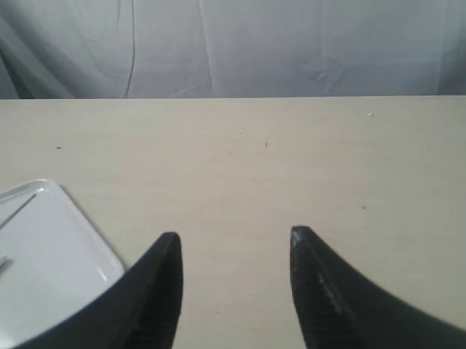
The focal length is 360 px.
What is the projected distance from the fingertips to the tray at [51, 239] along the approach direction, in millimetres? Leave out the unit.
236
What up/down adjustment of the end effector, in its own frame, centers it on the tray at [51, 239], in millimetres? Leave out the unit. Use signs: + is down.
143
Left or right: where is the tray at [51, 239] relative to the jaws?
left
